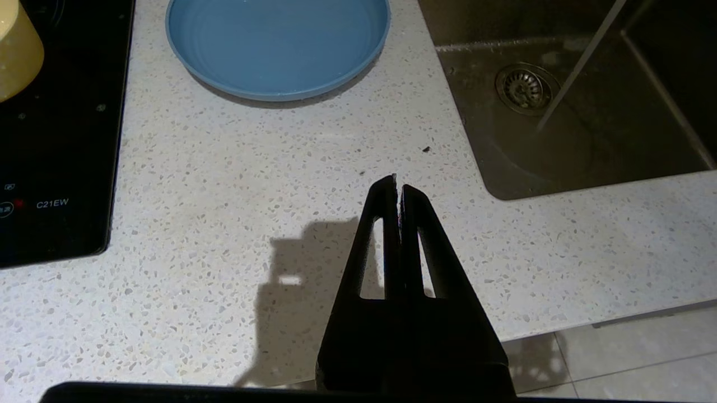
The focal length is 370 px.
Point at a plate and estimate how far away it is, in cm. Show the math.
Pixel: (276, 47)
Edges: (172, 51), (382, 51)
Apparent size = 382 − 172 = 210 px
True size ≈ 17.6 cm
Distance = focal length × true size ÷ apparent size = 370 × 17.6 ÷ 210 = 31.0 cm
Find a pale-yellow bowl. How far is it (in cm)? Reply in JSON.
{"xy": [17, 52], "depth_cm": 29.0}
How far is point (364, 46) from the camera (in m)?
0.34
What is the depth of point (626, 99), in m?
0.63
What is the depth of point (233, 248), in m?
0.27
